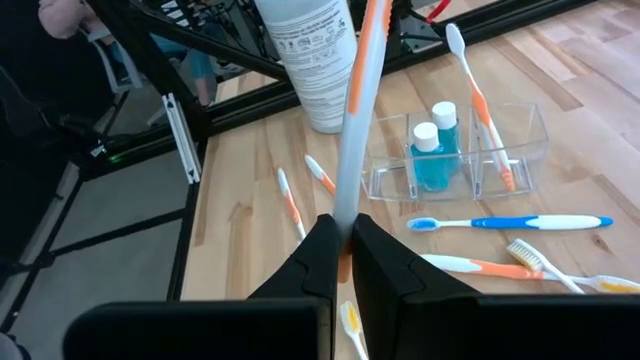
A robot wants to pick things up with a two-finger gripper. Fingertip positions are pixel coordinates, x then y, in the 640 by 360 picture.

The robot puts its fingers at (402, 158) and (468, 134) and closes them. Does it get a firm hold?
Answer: Yes

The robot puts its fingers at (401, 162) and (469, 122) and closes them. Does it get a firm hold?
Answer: Yes

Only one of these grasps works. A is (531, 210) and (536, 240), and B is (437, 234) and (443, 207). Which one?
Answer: A

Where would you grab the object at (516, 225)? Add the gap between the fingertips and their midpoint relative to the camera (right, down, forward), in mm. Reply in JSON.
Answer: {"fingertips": [[500, 214], [505, 236]], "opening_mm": 26, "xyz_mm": [188, 50, 328]}

